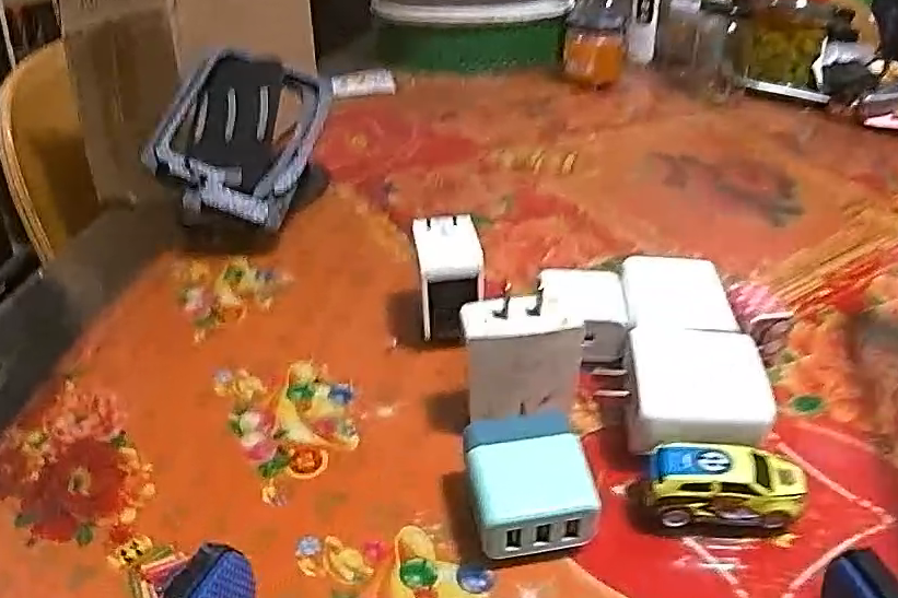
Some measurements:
(1) If you covered the half of the photo that doesn't show the yellow toy car, which half would stay visible, right or left?
[A] right
[B] left
Solution: A
(2) Would the yellow toy car mostly fit inside a crop of the image's left half?
[A] no
[B] yes
Solution: A
(3) If you read the photo like a line of Hebrew text, does the grey-black phone stand seen at (242, 143) come before or after the middle?
[A] before
[B] after
Solution: B
(4) Suppose a toy car drives from the grey-black phone stand seen at (242, 143) straight to the photo's right side. Does it have to cross the middle of the photo?
[A] no
[B] yes
Solution: B
(5) If the teal USB charger were used as a stand-in for the size of the grey-black phone stand seen at (242, 143), would that overestimate or underestimate the size of the grey-black phone stand seen at (242, 143)?
[A] underestimate
[B] overestimate
Solution: A
